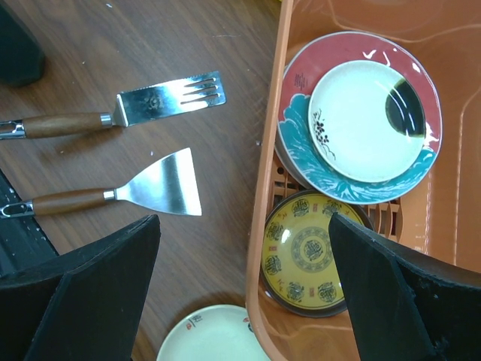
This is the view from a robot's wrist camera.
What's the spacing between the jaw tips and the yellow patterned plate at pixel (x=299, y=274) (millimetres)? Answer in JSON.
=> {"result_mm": 234}
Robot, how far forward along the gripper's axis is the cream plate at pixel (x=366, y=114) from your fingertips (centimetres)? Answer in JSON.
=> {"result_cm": 22.1}
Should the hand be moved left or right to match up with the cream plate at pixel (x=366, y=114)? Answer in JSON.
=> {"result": "right"}
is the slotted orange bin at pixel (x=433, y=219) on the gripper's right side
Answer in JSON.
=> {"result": true}
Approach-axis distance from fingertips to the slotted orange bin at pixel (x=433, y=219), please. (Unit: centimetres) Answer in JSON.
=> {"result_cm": 13.1}
